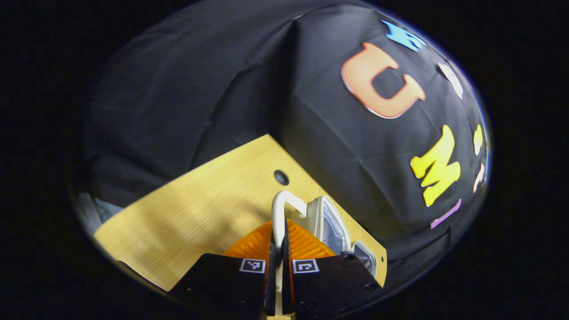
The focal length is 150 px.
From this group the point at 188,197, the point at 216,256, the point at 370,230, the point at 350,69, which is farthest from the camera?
the point at 370,230

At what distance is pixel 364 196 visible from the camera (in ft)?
1.536

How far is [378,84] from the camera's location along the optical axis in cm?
29.5

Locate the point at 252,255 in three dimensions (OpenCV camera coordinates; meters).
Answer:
(-0.021, 0.072, 0.074)

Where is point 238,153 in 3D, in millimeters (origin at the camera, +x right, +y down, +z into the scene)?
(-96, -20, 287)

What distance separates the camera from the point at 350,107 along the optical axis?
0.358 m

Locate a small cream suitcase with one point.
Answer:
[326, 220]

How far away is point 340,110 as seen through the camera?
14.60 inches

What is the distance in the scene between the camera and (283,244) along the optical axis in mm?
94

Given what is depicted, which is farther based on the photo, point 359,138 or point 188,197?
point 359,138

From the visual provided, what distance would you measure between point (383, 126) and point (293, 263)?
0.460 meters

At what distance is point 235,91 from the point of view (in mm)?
395

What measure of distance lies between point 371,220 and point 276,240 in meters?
0.628

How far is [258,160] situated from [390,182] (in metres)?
0.475

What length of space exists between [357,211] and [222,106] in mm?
702

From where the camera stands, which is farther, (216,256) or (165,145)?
(165,145)

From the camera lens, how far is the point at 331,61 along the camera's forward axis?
0.304 m

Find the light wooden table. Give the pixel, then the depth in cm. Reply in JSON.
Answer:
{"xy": [200, 213], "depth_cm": 15.4}

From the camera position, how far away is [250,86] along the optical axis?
388 millimetres
